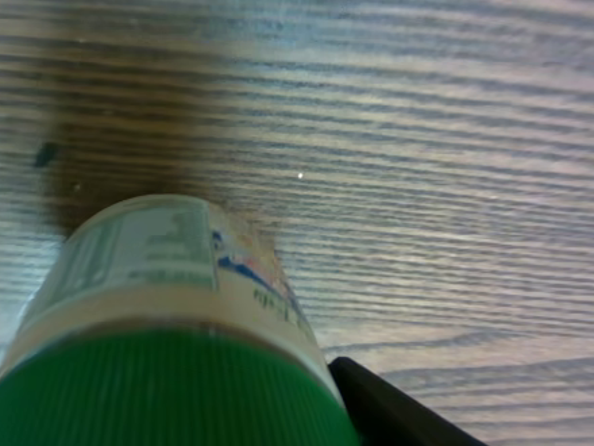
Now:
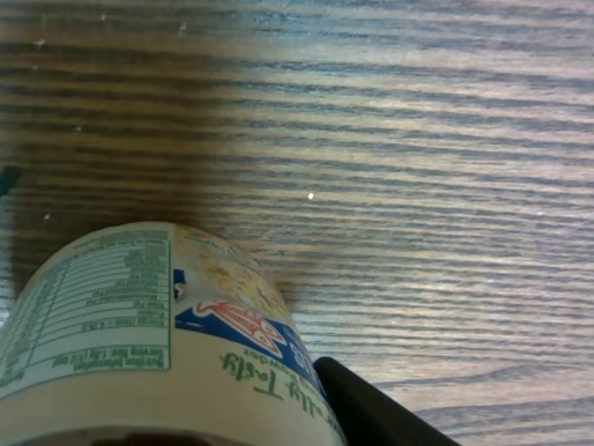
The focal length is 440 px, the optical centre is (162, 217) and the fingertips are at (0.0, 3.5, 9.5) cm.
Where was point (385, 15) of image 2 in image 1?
[363, 27]
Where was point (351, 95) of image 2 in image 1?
[335, 91]
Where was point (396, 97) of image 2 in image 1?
[372, 94]
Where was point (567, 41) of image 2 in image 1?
[511, 53]
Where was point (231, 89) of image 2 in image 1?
[236, 83]
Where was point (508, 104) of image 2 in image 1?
[465, 103]
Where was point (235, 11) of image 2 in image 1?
[241, 19]
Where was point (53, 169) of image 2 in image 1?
[85, 146]
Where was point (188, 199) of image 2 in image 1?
[196, 175]
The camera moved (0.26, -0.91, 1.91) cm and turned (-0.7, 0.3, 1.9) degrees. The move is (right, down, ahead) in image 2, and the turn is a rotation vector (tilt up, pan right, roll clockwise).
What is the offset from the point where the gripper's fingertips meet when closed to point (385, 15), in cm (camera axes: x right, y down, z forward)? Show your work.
Same point in image 1: (363, 27)
Lens distortion: small
With the camera's turn undone = (363, 27) rotated by (0.7, -0.3, -1.9) degrees = (355, 14)
Shift in x = 355 - 385 = -30 px
Pixels from centre = 355 - 162 = 193 px
Depth = (focal length × move right - pixels from centre × move ahead) / shift = (440 × 0.26 - 193 × 1.91) / (-30) = (114.4 - 368.63) / (-30) = -254.23 / (-30) = 8.5 cm
Right of the camera = (x - centre x) × depth / focal length = (385 - 162) × 8.5 / 440 = 4.3 cm
Down from the camera = (y - centre y) × depth / focal length = (15 - 217) × 8.5 / 440 = -3.9 cm
Offset = (right, down, depth) - fingertips = (4.3, -3.9, 8.5) - (0.0, 3.5, 9.5) = (4.3, -7.4, -1.0) cm
Between the fingers? no
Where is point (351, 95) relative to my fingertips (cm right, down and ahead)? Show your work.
Same point in image 1: (335, 91)
Lens distortion: small
With the camera's turn undone = (335, 91) rotated by (0.7, -0.3, -1.9) degrees = (329, 80)
Shift in x = 329 - 351 = -22 px
Pixels from centre = 329 - 162 = 167 px
Depth = (focal length × move right - pixels from centre × move ahead) / shift = (440 × 0.26 - 167 × 1.91) / (-22) = (114.4 - 318.97) / (-22) = -204.57 / (-22) = 9.3 cm
Right of the camera = (x - centre x) × depth / focal length = (351 - 162) × 9.3 / 440 = 4.0 cm
Down from the camera = (y - centre y) × depth / focal length = (95 - 217) × 9.3 / 440 = -2.6 cm
Offset = (right, down, depth) - fingertips = (4.0, -2.6, 9.3) - (0.0, 3.5, 9.5) = (4.0, -6.1, -0.2) cm
Between the fingers? no
